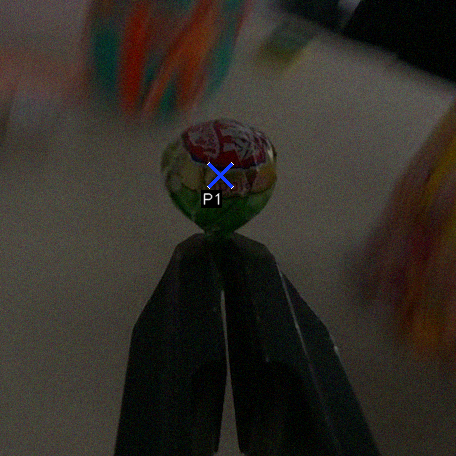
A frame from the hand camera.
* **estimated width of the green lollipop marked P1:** 2.7 cm
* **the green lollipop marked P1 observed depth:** 8.2 cm
